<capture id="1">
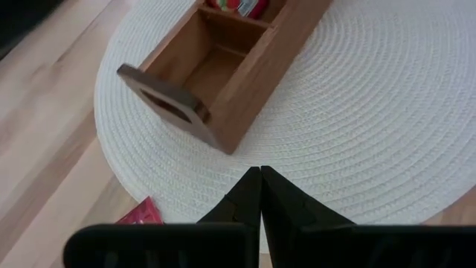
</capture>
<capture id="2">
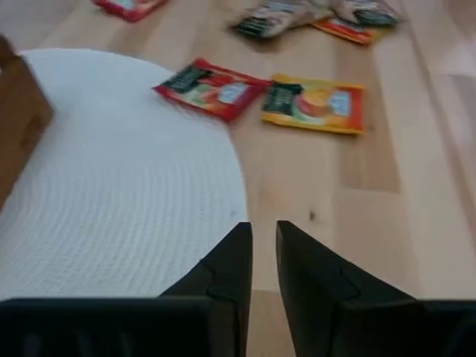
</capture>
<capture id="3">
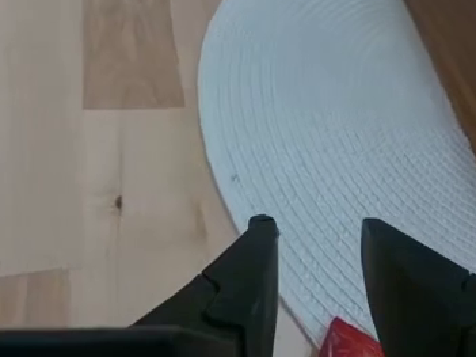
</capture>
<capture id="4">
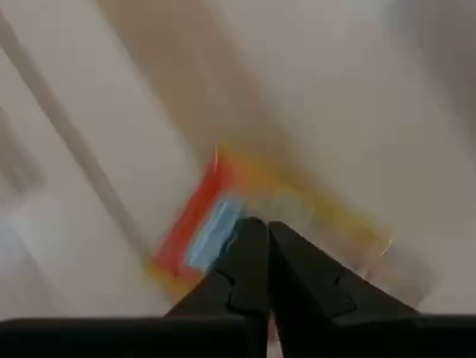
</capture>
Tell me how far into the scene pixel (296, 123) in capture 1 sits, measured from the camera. 19.2cm from the camera.
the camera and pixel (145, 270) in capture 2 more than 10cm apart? Yes.
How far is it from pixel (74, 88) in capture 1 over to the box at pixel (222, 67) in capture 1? roughly 18.0cm
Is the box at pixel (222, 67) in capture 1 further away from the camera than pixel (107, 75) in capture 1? No.
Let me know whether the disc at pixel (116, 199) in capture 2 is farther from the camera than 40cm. No.
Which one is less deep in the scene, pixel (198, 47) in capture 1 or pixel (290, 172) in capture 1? Going with pixel (290, 172) in capture 1.
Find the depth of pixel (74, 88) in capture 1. Looks like 26.9cm.
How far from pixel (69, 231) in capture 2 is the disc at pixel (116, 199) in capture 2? The distance is about 3.3cm.
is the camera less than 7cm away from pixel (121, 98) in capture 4 No.
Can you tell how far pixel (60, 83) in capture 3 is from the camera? Maybe 20.6cm.
